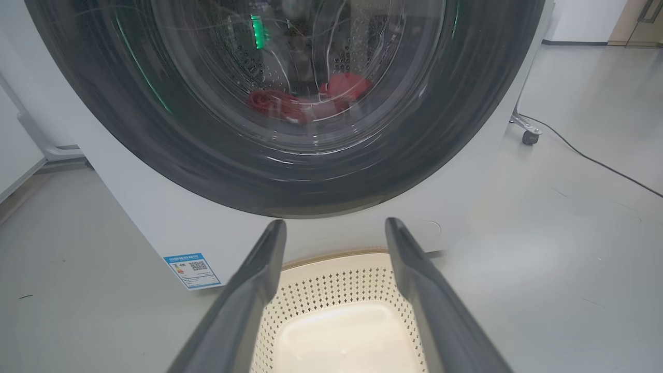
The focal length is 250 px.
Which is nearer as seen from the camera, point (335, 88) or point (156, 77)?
point (156, 77)

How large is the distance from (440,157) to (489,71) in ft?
0.35

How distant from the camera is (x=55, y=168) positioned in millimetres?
778

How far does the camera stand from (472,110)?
0.29 metres

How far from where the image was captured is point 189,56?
0.892ft

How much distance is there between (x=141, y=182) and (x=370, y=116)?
1.010 feet

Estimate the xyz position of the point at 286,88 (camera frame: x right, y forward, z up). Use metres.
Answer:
(-0.063, 0.352, 0.152)

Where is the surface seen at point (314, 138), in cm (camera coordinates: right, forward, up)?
(-2.2, 33.0, 7.6)

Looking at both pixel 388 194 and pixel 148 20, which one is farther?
pixel 388 194

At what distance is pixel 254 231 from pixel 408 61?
0.33 metres

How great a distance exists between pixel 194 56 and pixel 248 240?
27.0 cm

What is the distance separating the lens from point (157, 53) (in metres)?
0.25

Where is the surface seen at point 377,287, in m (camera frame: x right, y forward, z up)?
(0.074, 0.410, -0.146)

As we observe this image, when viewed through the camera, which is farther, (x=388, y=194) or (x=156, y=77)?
(x=388, y=194)

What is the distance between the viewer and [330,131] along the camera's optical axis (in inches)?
12.86

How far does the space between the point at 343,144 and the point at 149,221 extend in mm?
305

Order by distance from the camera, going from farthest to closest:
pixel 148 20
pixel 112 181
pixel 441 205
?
pixel 441 205 → pixel 112 181 → pixel 148 20

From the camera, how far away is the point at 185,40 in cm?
26.3

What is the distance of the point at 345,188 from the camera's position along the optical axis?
1.112ft

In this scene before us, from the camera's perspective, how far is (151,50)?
0.24 metres

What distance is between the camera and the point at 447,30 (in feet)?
0.88

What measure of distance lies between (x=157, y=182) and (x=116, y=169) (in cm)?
4.6

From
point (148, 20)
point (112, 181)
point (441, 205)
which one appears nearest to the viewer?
point (148, 20)
